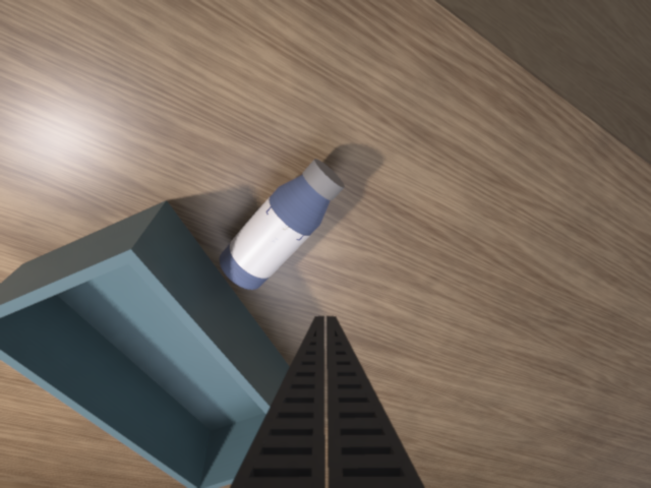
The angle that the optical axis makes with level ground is 58°.
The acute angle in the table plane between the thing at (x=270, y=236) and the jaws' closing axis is 48°.
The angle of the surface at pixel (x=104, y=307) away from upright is 90°.
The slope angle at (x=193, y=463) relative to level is 90°.
